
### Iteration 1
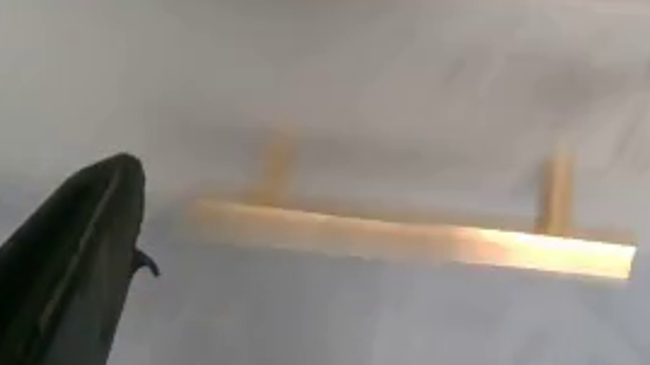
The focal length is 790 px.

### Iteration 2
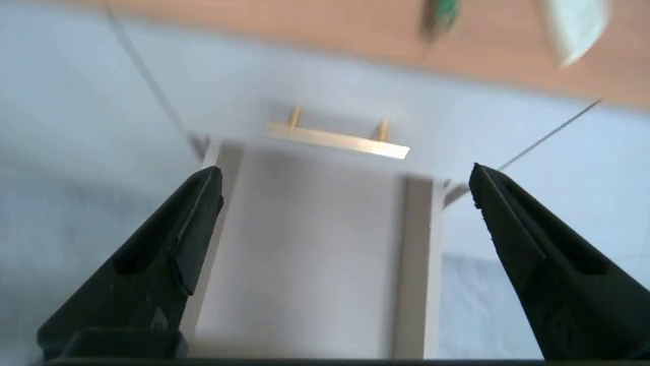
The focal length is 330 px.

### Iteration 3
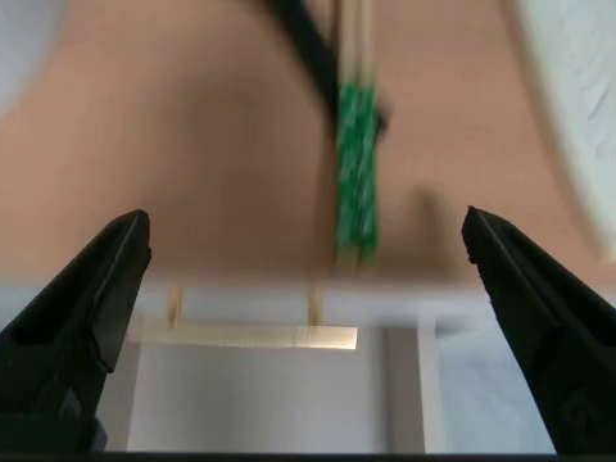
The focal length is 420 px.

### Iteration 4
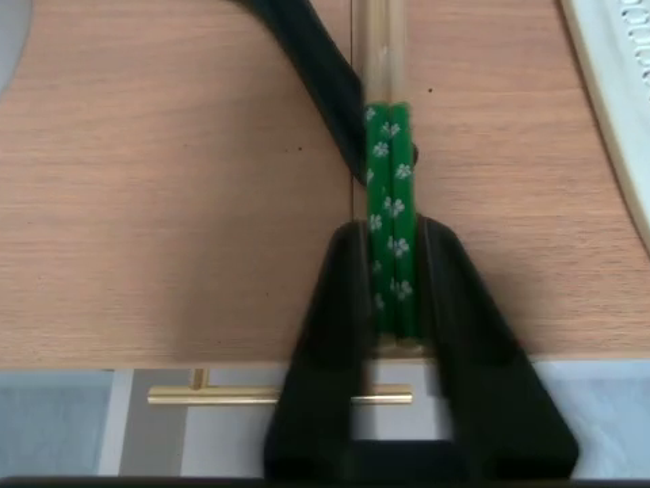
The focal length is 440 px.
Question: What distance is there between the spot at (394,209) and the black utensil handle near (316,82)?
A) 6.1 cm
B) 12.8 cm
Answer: A)

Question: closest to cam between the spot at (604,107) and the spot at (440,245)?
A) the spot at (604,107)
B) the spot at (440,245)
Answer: B)

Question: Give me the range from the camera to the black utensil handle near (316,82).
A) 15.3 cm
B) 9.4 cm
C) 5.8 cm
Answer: A)

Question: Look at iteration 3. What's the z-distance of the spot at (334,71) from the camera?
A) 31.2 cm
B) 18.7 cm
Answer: B)

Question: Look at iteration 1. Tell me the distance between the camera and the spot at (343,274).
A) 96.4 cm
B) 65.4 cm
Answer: B)

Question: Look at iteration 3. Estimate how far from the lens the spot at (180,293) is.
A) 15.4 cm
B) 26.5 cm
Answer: A)

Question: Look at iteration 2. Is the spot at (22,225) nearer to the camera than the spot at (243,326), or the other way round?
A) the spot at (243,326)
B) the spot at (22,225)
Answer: A)

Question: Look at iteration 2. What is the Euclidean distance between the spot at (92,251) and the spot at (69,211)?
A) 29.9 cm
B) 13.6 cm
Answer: B)

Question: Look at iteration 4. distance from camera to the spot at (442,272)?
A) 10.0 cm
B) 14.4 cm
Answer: A)

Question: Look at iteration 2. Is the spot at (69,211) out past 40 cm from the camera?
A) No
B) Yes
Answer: B)

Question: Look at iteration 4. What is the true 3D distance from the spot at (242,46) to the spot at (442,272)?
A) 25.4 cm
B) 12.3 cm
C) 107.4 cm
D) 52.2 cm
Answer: B)

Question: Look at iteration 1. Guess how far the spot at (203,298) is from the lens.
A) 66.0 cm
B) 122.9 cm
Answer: A)

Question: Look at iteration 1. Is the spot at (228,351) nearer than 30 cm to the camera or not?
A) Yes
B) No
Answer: B)

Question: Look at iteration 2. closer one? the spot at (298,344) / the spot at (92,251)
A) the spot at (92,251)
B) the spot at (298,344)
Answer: B)

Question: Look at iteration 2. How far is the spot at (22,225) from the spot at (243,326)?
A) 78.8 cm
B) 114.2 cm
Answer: A)

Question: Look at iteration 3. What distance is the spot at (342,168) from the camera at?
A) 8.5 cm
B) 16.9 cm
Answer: B)

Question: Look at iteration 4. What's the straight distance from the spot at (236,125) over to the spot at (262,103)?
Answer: 1.2 cm

